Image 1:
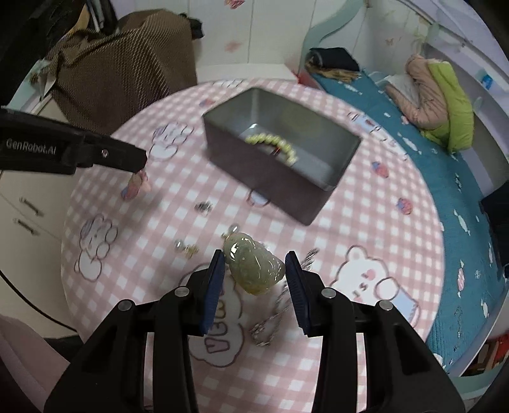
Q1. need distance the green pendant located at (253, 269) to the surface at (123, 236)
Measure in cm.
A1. The vector from the green pendant located at (253, 269) to the surface at (123, 236) has a length of 15.3 centimeters.

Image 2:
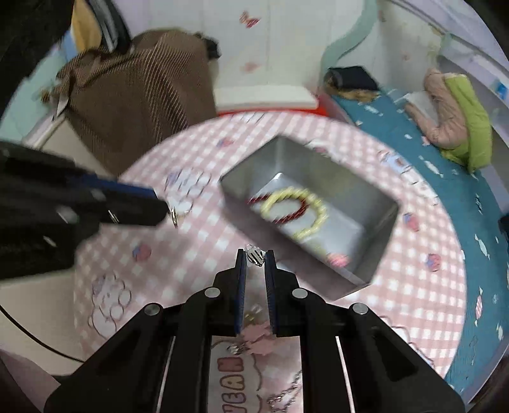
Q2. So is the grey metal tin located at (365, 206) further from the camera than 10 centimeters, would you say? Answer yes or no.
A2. Yes.

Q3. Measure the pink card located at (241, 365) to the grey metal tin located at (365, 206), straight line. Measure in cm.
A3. The actual distance between the pink card located at (241, 365) and the grey metal tin located at (365, 206) is close to 19.2 centimeters.

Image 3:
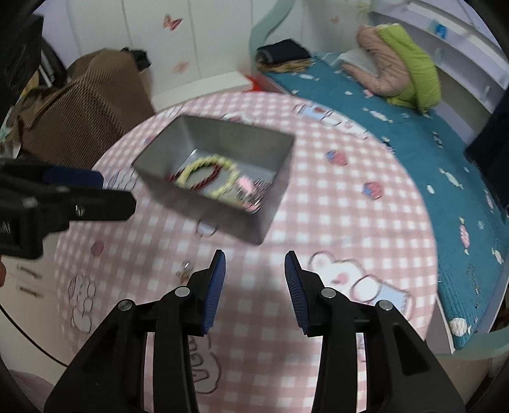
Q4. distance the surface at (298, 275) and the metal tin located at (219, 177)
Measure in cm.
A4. The surface at (298, 275) and the metal tin located at (219, 177) sit about 16.7 centimeters from each other.

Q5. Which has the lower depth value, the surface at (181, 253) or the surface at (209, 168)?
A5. The surface at (181, 253) and the surface at (209, 168) differ in depth, and the closer of them is the surface at (181, 253).

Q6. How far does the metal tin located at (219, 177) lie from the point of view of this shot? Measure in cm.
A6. The camera is separated from the metal tin located at (219, 177) by 23.1 centimeters.

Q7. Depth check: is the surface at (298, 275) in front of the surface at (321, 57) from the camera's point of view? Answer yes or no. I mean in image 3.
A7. Yes.

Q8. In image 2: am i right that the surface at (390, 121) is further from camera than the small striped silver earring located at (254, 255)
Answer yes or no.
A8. Yes.

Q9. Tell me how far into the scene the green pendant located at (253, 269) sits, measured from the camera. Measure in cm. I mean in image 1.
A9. Measured from the camera, the green pendant located at (253, 269) is 11.3 centimeters away.

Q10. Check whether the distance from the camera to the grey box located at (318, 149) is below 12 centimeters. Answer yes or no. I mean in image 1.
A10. No.

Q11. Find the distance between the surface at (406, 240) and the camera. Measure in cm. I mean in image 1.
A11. From where the picture was taken, the surface at (406, 240) is about 18.9 centimeters away.

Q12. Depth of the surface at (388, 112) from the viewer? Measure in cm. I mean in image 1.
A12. The z-distance from the camera to the surface at (388, 112) is 86.1 centimeters.

